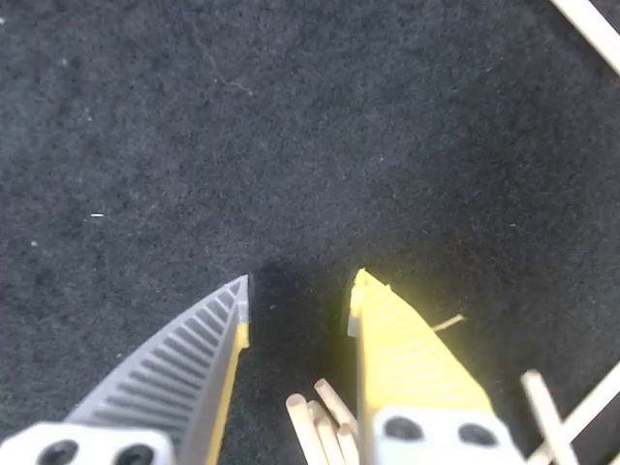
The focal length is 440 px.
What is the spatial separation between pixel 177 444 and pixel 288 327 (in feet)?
0.20

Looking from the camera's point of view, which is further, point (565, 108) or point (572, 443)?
point (572, 443)

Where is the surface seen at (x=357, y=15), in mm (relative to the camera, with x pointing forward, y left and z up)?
(112, -15, 54)

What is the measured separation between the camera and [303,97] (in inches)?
4.58

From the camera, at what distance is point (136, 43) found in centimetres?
10.9

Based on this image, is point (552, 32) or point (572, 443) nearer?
point (552, 32)

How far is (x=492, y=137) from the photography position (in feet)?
0.41

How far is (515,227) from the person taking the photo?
0.435 feet

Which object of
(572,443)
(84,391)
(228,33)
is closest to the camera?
(228,33)

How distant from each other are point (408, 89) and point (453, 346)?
0.08m

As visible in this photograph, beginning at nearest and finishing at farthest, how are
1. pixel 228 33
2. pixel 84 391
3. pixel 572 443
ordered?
pixel 228 33 → pixel 84 391 → pixel 572 443

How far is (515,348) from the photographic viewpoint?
143 millimetres

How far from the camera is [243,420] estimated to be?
0.14m

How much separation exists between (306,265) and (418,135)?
49 millimetres

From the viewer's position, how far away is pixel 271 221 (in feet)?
0.41

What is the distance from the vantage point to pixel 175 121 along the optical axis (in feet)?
0.38

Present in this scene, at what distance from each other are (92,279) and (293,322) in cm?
5.8

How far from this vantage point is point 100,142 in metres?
0.11

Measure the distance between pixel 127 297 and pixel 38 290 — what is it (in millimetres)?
24

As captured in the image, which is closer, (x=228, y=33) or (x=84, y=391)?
(x=228, y=33)

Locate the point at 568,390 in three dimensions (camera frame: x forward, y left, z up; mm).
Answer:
(149, -91, -56)

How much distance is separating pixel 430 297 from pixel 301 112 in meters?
0.07

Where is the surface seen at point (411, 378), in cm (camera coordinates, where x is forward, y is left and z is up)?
(9.0, -2.3, -3.1)
